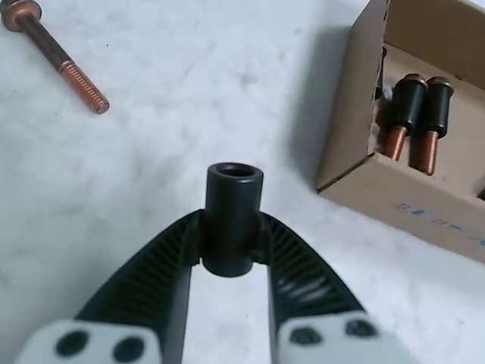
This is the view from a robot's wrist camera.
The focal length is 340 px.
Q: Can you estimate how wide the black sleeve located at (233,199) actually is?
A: Around 19 millimetres across.
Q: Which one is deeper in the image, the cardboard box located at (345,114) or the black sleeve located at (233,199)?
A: The cardboard box, by depth.
